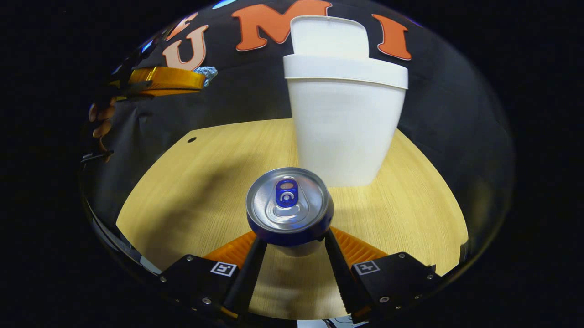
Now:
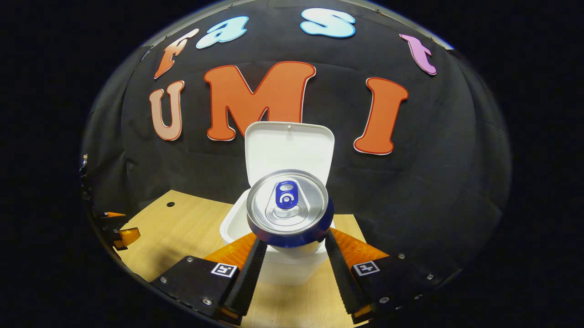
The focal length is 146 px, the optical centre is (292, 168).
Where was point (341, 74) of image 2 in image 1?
out of view
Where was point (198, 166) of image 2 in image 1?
[226, 83]
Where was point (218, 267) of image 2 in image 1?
on the gripper
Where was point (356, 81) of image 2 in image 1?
out of view
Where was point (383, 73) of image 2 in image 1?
out of view
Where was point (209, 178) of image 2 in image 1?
[238, 93]
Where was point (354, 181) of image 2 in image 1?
hidden
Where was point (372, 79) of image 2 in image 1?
out of view
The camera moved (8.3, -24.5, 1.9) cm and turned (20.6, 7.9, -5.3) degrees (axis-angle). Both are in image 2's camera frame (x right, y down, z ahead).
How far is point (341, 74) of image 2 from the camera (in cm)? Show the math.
In image 1: out of view, so can't triangulate
Depth ≈ 31.7 cm
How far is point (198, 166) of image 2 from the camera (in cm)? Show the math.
In image 1: (226, 83)
Lens distortion: too large to triangulate
Depth ≈ 54.2 cm
